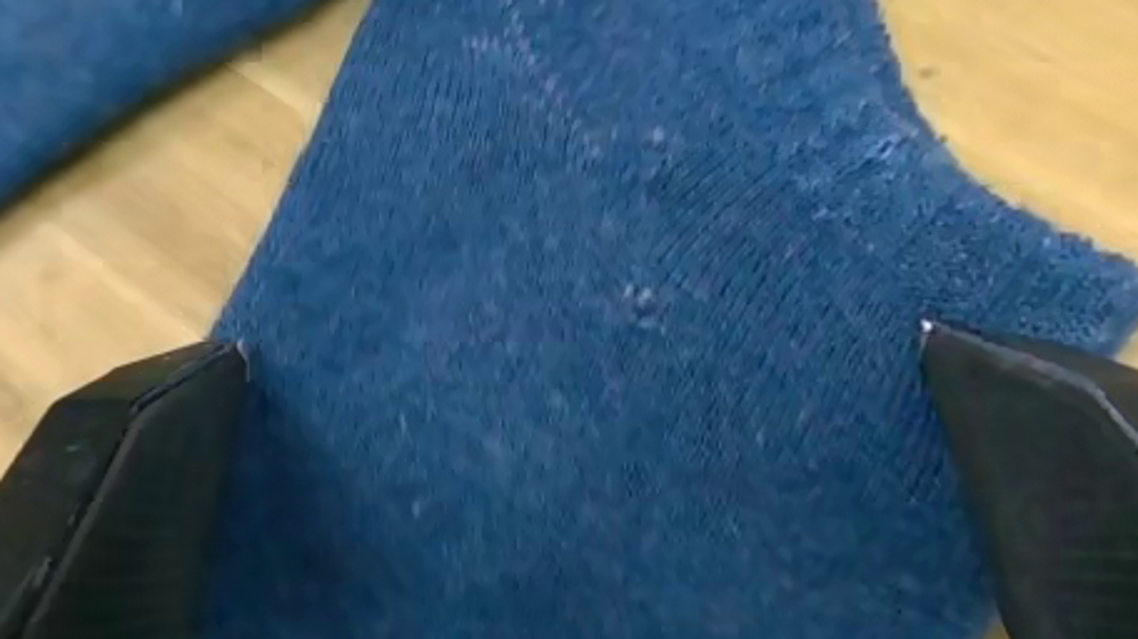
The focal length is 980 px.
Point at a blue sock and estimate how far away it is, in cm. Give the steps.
Location: (597, 572)
Edge pixels: (263, 242), (984, 592)
Apparent size = sqrt((984 - 263)^2 + (592 - 242)^2) = 801 px
Real size ≈ 8.2 cm
Depth = focal length * real size / apparent size = 980 * 8.2 / 801 = 10.0 cm
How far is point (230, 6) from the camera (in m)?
0.127
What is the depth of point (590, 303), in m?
0.103
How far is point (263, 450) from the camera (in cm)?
10.2
